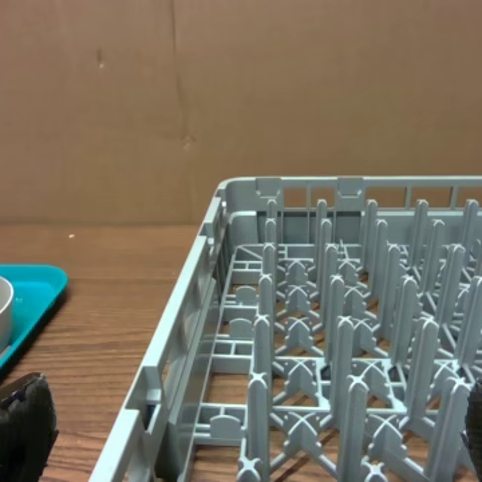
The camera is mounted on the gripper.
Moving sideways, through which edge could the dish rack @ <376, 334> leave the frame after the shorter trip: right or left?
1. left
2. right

2.

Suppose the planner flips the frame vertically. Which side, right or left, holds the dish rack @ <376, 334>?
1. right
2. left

1.

